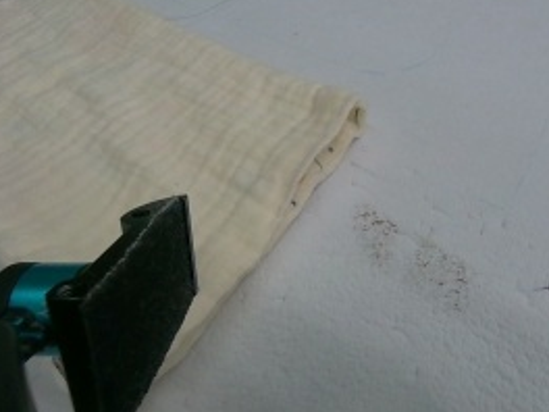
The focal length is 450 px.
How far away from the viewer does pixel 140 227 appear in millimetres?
87

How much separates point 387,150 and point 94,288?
154 mm

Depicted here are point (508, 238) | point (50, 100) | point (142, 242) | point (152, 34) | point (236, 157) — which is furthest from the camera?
point (152, 34)

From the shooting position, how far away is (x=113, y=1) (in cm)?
27.8

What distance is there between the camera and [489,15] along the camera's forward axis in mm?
275

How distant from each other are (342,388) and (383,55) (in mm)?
185

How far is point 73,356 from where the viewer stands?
0.067 m

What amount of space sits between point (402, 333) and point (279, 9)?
8.69 inches

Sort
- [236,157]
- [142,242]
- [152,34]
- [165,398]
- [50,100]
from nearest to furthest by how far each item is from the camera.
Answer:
[142,242]
[165,398]
[236,157]
[50,100]
[152,34]

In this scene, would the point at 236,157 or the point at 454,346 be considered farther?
the point at 236,157

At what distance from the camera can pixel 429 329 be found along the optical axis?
0.143 m

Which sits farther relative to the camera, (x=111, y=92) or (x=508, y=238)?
(x=111, y=92)

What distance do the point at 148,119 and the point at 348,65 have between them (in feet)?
0.352

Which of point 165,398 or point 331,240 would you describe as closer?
point 165,398

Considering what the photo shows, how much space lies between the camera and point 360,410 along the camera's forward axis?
0.128 m

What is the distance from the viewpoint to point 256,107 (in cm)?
21.7

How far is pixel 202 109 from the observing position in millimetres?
219

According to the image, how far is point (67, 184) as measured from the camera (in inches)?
7.55

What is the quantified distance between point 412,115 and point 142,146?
4.95 inches

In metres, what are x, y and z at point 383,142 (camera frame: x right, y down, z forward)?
(0.050, -0.029, 0.201)

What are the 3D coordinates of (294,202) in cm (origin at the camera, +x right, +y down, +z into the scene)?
(0.8, -0.1, 17.6)

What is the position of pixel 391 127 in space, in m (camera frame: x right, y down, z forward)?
(0.055, -0.037, 0.208)

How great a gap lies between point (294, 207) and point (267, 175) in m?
0.019
